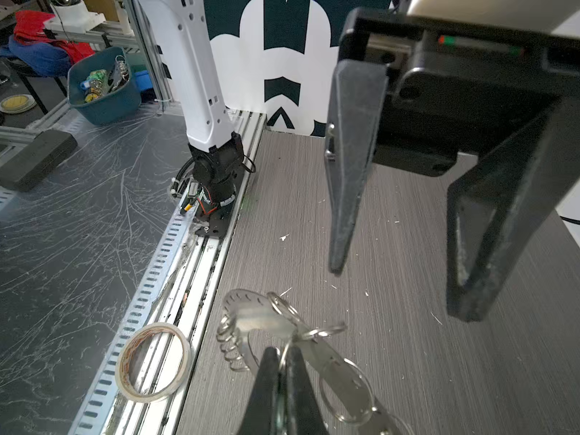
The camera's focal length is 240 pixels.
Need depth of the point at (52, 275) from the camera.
40.1 centimetres
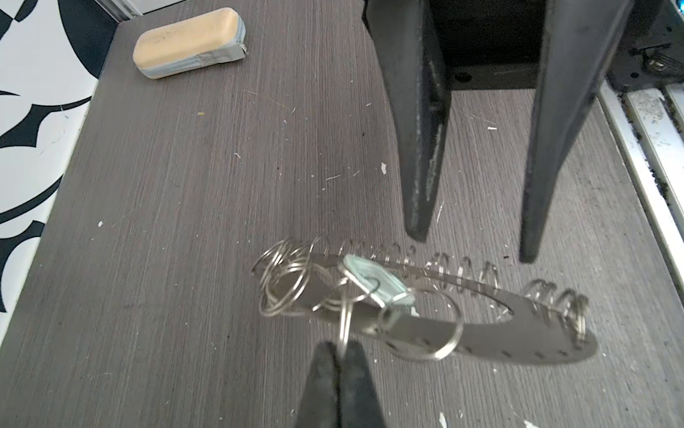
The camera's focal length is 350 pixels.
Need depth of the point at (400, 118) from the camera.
11.4 centimetres
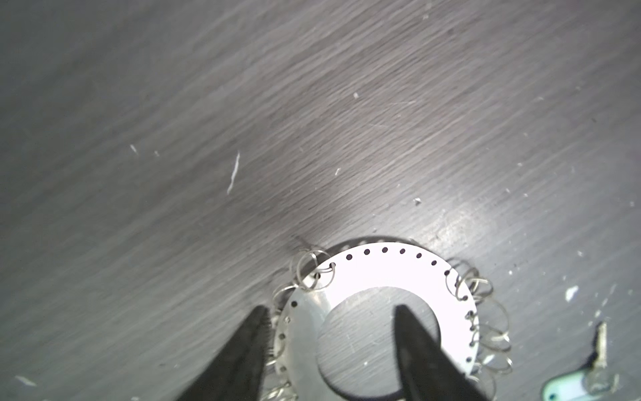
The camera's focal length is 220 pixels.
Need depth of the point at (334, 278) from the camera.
14.5 centimetres
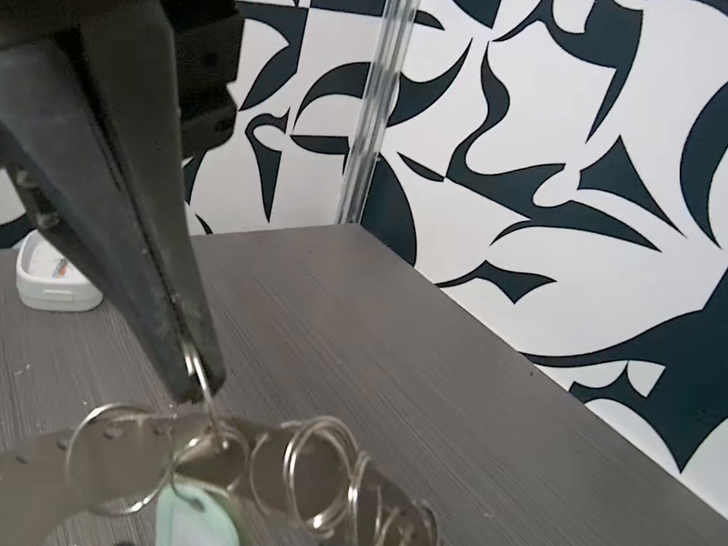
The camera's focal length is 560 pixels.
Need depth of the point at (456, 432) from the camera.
55.5 centimetres
